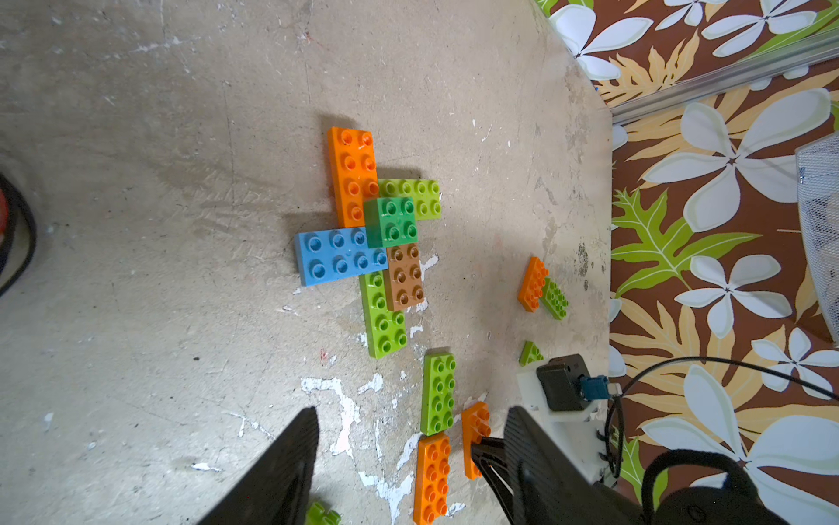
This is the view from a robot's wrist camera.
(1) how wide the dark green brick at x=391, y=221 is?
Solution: around 3.6cm
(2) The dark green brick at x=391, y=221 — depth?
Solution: around 20.4cm
